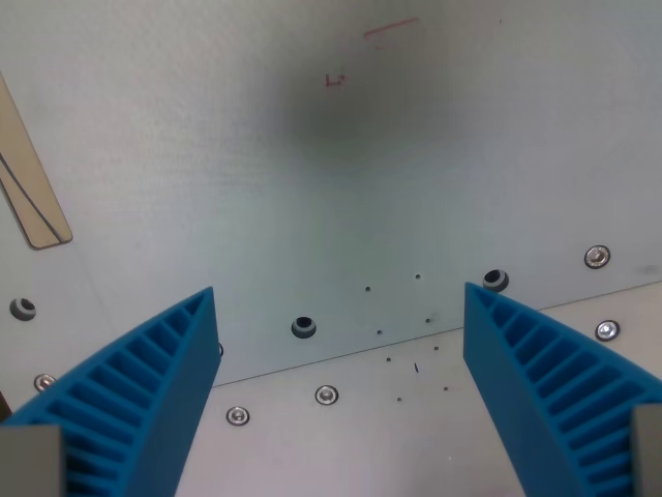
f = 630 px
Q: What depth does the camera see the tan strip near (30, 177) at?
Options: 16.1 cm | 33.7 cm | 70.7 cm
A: 33.7 cm
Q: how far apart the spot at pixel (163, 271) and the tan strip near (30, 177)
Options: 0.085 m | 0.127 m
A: 0.085 m
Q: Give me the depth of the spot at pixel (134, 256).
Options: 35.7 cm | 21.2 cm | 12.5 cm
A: 35.7 cm
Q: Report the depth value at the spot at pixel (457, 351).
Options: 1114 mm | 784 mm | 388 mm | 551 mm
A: 388 mm
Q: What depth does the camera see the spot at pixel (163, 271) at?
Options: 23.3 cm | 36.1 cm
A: 36.1 cm
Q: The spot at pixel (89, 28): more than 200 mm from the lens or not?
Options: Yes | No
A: Yes
